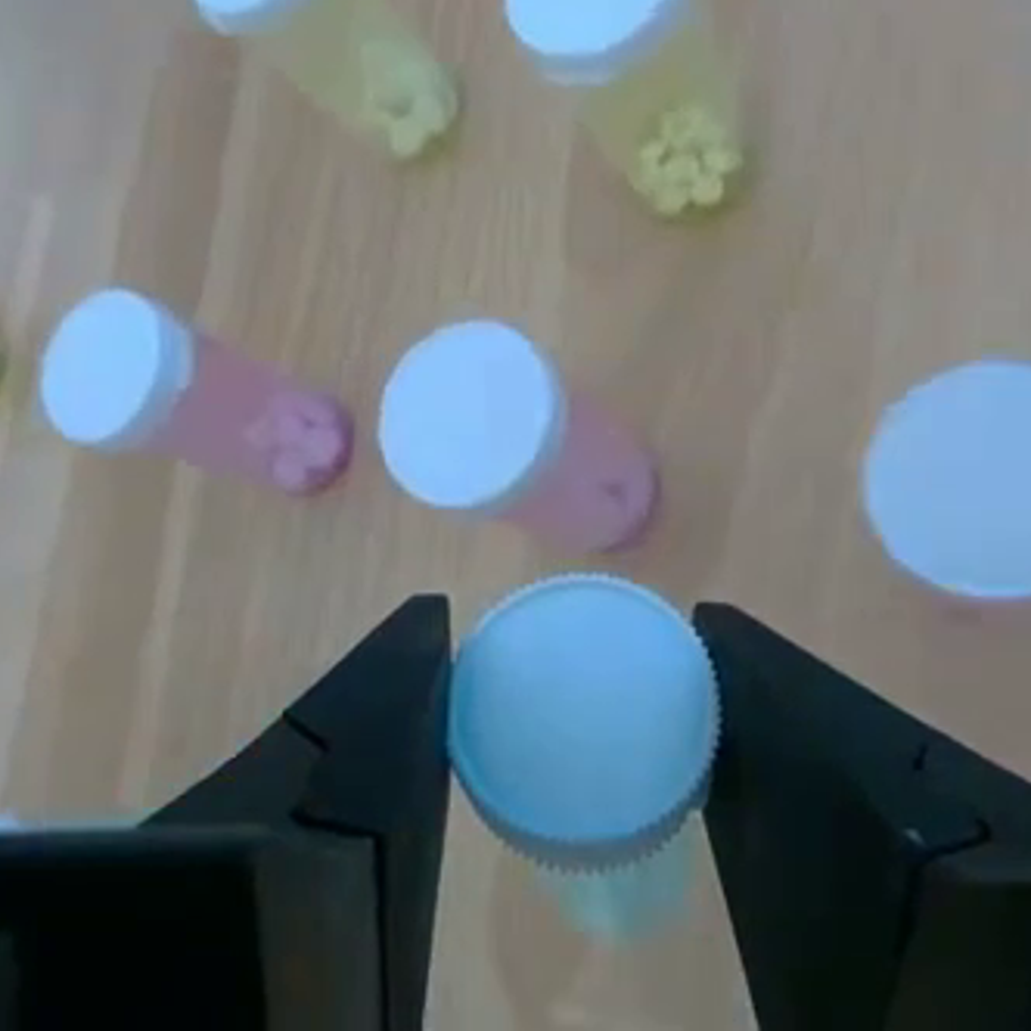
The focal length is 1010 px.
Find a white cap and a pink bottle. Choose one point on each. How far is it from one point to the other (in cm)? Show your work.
White cap: at (998, 461), depth ≈ 10.9 cm
Pink bottle: at (150, 392), depth ≈ 16.3 cm
Gap in the image plane ≈ 11.1 cm
Depth gap = 16.3 − 10.9 = 5.4 cm
Distance = √(gap in the image plane² + depth gap²) = √(11.1² + 5.4²) = 12.3 cm
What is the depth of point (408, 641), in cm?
9.1
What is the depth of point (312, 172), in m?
0.236
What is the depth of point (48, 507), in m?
0.312
